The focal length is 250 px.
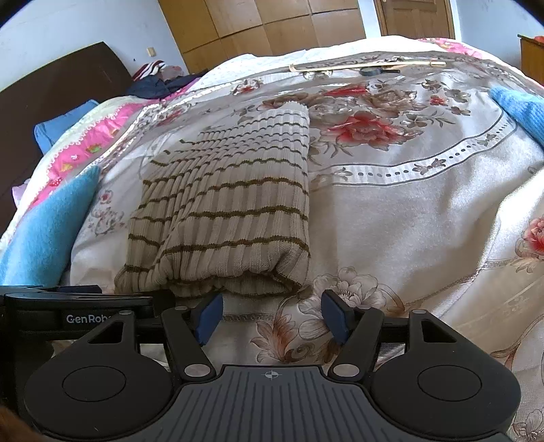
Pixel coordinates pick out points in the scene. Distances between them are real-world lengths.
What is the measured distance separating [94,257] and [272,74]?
2.208 ft

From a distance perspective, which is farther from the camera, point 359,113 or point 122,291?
point 359,113

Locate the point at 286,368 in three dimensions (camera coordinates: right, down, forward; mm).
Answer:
(4, 34, 58)

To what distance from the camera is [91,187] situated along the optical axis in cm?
41.1

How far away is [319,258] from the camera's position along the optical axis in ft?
0.62

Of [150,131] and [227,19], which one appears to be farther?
[227,19]

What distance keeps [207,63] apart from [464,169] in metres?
2.43

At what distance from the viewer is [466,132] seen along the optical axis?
0.777 feet

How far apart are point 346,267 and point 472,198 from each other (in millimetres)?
145

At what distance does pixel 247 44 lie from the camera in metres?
1.76

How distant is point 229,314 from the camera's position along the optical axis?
0.17 m

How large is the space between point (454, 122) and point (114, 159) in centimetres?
78.2

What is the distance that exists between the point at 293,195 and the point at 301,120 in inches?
6.21

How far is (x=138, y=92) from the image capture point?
1.01 m

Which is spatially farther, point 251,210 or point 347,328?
point 251,210

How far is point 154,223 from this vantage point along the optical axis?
209 millimetres

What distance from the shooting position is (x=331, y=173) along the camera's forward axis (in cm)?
25.5

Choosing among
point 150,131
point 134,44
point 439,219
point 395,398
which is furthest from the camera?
point 134,44

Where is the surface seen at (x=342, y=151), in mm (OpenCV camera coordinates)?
(83, -97, 279)

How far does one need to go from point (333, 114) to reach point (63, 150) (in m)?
0.88

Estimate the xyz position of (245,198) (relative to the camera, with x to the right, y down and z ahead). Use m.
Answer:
(-0.020, -0.028, 0.191)

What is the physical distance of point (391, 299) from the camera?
0.486ft

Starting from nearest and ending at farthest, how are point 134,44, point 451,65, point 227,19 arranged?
point 451,65 → point 134,44 → point 227,19
